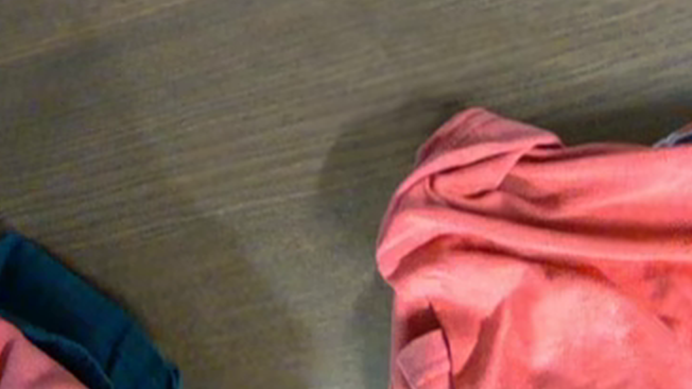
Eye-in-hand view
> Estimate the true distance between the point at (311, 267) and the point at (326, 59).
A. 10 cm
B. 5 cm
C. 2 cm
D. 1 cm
A.
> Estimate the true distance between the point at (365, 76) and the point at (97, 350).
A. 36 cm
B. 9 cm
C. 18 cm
C.
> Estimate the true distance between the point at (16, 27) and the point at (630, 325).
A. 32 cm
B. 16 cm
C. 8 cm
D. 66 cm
A.
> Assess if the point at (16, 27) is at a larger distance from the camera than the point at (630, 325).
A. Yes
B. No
A.
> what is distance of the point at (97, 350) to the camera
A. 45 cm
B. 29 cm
B.
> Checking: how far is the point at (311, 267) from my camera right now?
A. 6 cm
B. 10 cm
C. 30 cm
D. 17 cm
C.
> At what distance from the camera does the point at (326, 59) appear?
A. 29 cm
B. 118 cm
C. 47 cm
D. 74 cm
A.
